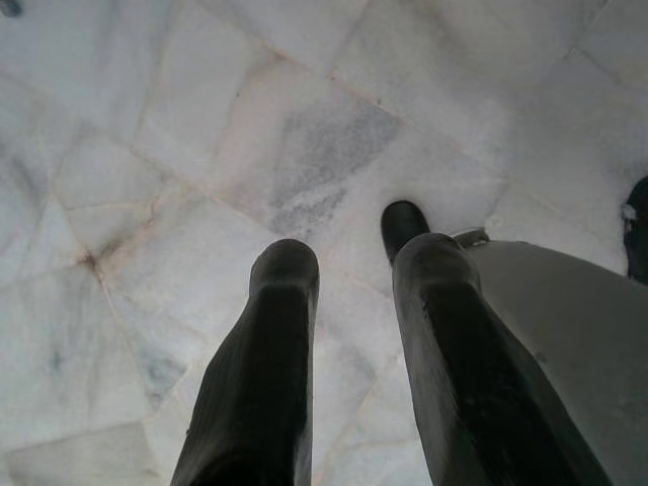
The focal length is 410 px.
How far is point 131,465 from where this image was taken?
0.73m

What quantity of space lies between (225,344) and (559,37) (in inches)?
24.98

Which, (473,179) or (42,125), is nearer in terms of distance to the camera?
(473,179)

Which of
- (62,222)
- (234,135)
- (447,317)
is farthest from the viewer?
(62,222)

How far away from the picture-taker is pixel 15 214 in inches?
27.58

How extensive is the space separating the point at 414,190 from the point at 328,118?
0.528ft

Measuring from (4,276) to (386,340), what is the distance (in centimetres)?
67.2

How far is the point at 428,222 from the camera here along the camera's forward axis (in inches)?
23.30

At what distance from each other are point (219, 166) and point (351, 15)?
28.7cm

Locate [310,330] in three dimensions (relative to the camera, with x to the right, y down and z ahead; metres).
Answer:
(-0.003, 0.016, 0.075)

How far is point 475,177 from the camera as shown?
1.884ft

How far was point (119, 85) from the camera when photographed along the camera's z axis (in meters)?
0.64

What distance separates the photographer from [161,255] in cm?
66.2

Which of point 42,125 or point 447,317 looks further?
point 42,125

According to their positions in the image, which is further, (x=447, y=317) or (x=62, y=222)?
(x=62, y=222)

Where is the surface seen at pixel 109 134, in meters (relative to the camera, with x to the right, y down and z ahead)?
(-0.345, -0.171, 0.650)

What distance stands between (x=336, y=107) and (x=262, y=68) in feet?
0.41

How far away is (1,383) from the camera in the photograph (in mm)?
760

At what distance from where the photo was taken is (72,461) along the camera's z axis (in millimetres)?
758

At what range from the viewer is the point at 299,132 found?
1.976 ft

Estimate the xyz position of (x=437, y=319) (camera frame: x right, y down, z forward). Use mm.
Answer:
(18, 13, 69)

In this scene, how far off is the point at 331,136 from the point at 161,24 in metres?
0.31

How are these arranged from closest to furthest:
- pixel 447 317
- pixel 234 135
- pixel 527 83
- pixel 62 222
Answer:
pixel 447 317, pixel 527 83, pixel 234 135, pixel 62 222
